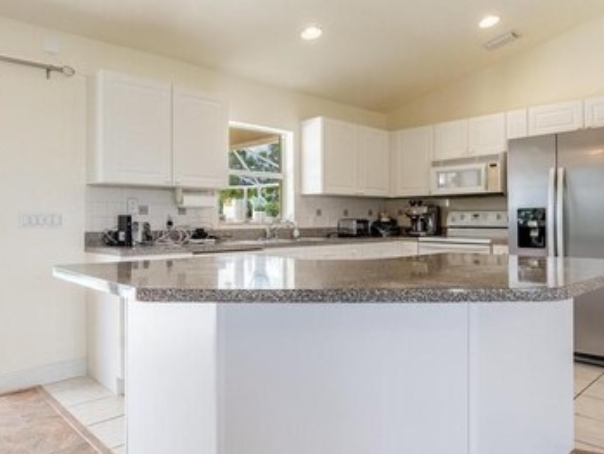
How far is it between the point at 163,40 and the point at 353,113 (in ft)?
8.09

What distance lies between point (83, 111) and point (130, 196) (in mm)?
686

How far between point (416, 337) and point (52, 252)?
110 inches

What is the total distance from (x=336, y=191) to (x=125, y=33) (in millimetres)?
2334

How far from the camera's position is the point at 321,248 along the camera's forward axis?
159 inches

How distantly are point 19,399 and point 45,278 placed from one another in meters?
0.77

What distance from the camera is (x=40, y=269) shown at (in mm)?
3325

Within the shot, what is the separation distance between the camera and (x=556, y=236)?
3431 millimetres

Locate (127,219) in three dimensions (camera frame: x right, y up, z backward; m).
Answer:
(-1.27, 0.06, -3.58)

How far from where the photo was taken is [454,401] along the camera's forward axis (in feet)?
4.83

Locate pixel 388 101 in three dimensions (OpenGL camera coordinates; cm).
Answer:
(103, 146, -541)

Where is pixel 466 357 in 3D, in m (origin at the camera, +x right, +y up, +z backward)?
(0.52, -0.41, -1.46)

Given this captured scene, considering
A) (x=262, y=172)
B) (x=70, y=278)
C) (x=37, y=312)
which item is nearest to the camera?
(x=70, y=278)

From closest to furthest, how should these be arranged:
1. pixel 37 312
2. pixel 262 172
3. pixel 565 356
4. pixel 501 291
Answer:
1. pixel 501 291
2. pixel 565 356
3. pixel 37 312
4. pixel 262 172

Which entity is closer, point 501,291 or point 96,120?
point 501,291

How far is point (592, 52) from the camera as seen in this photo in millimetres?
3993

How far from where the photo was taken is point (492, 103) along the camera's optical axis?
4769mm

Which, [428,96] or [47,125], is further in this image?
[428,96]

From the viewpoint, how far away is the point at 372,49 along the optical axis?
13.6ft

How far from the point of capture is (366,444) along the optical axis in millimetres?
1490

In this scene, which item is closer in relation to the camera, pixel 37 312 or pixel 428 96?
pixel 37 312

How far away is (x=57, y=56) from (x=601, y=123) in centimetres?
413

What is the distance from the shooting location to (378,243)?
4.76m
